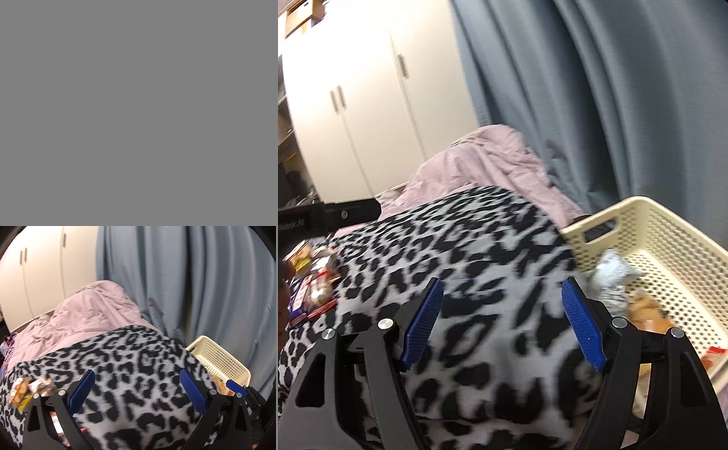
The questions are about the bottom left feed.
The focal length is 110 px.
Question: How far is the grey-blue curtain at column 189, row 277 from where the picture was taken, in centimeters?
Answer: 35.4

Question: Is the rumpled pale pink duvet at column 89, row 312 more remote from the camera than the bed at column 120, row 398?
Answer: yes

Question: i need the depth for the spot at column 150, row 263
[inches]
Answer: 17.5

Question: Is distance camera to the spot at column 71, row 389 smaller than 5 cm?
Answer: no

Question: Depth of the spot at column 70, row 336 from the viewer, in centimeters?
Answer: 44.2

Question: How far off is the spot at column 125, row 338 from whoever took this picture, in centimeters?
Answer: 30.8

